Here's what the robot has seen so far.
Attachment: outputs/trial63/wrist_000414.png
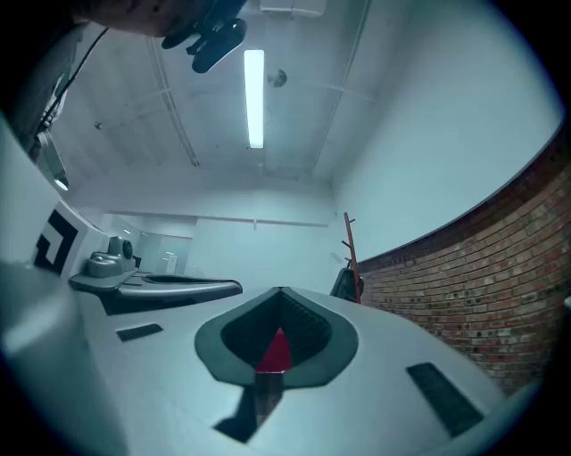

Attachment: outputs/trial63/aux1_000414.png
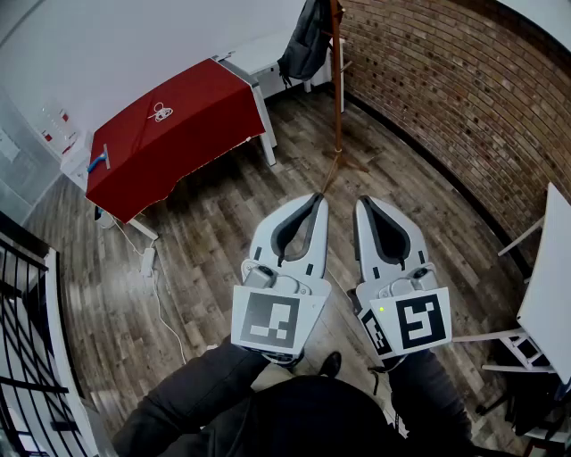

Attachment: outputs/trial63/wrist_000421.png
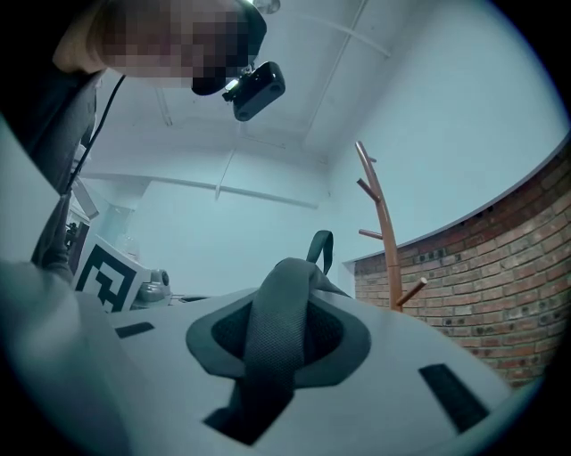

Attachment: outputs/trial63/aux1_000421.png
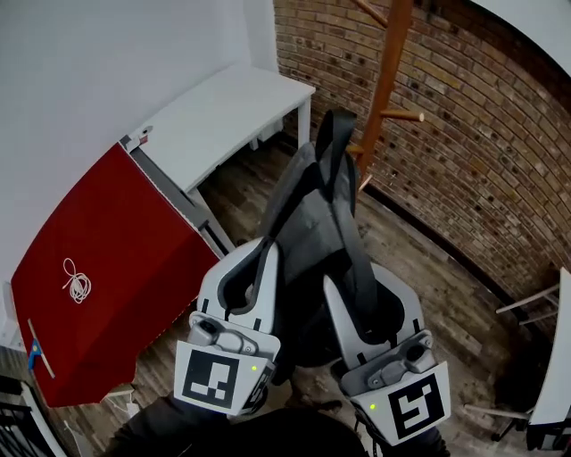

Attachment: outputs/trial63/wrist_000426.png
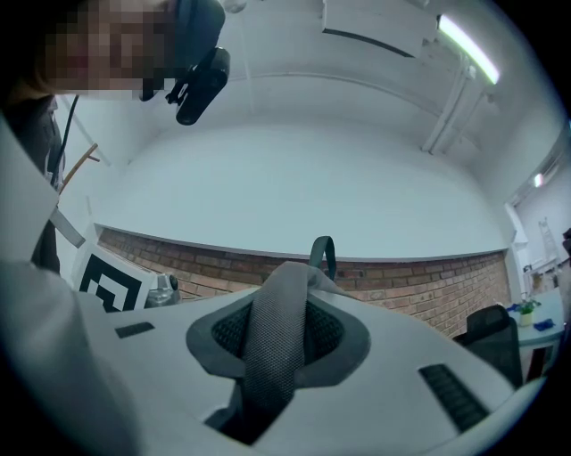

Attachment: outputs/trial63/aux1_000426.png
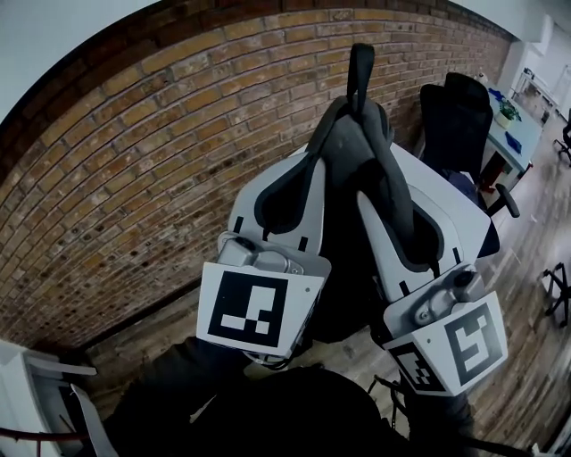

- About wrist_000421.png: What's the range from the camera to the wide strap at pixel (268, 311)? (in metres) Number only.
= 0.07
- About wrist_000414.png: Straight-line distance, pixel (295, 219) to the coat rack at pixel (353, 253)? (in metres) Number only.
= 1.37
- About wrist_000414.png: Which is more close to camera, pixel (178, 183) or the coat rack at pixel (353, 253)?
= coat rack at pixel (353, 253)
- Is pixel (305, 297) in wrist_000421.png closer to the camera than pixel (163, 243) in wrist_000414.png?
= Yes
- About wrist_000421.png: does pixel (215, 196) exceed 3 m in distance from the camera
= No
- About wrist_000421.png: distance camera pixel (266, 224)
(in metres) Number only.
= 1.44
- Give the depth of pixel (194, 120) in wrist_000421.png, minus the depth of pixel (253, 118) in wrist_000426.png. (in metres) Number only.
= 0.39
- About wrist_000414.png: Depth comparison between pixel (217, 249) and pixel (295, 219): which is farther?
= pixel (295, 219)
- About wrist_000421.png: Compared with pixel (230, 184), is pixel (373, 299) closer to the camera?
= Yes
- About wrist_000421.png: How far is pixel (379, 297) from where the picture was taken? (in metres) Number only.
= 0.91
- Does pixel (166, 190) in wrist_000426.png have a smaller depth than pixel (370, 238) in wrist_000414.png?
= Yes
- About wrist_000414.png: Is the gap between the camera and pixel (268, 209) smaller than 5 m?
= Yes
